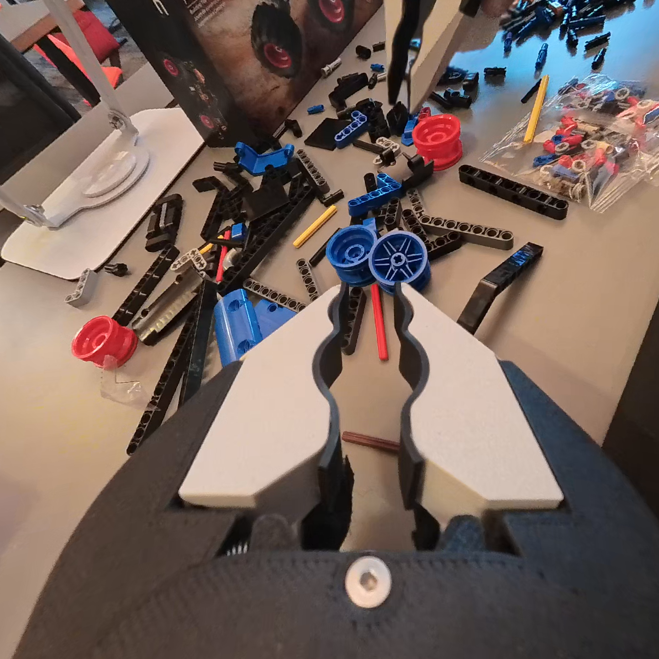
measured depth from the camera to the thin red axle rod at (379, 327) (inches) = 8
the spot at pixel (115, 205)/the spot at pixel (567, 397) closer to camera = spot at pixel (567, 397)
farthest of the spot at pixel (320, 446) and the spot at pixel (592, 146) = spot at pixel (592, 146)
